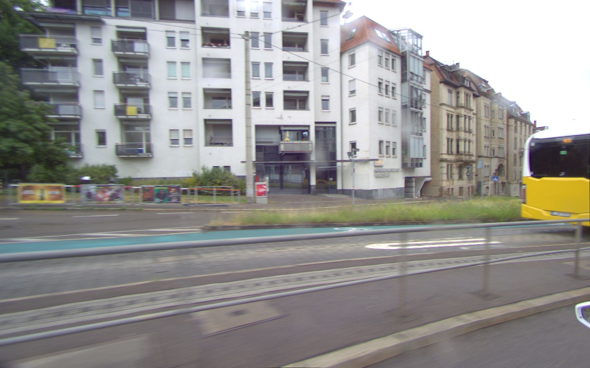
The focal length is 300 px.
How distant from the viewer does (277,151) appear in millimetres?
30670

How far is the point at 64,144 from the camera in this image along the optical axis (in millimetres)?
20413

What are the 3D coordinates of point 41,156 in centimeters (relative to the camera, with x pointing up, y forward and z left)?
(179, 1870, 1582)

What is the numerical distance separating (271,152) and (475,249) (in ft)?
84.2

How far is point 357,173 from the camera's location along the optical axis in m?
30.5

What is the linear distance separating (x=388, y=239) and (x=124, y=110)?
2764 cm

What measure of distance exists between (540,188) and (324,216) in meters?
7.07

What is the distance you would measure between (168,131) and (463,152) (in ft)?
127

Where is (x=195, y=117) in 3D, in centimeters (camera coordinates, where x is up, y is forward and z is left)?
(638, 2912, 983)

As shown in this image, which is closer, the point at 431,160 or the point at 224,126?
the point at 224,126

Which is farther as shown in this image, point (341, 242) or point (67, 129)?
point (67, 129)

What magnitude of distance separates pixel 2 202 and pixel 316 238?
52.9ft

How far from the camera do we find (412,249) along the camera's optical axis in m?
6.87

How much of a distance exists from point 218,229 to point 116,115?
2424 centimetres

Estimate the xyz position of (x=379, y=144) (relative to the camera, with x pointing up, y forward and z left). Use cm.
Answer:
(417, 3125, -853)

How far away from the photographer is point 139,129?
2922cm

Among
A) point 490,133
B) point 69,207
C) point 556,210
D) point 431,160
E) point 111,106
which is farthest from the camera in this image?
point 490,133

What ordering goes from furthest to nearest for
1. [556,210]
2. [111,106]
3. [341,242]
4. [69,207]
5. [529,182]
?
[111,106] > [69,207] > [529,182] > [556,210] > [341,242]

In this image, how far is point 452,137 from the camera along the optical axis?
42.9 m

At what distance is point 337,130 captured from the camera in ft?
103

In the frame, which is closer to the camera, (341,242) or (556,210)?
(341,242)

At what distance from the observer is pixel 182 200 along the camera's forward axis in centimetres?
1805

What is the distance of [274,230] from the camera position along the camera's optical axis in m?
9.25
